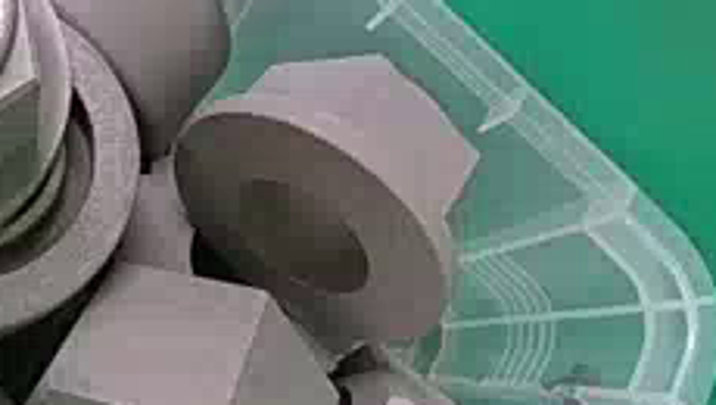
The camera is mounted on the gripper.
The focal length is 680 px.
Please verify whether the lens is less than 100 mm from the point at (362, 98). Write 1 for yes and 0 for no. 0
Depth reading at the point at (238, 194)? I need it in mm. ~206 mm
When you look at this picture and think about how far things are from the camera, which would you say is nearer, the point at (79, 141) or the point at (627, 119)? the point at (79, 141)
What distance separates the point at (343, 132) from the camera? I need it in mm. ~173 mm
Which one is more distant from the lens: the point at (228, 151) or the point at (499, 38)? the point at (499, 38)
In the actual world, the point at (343, 132) is how far from the point at (362, 98)? I need it in mm. ~19 mm
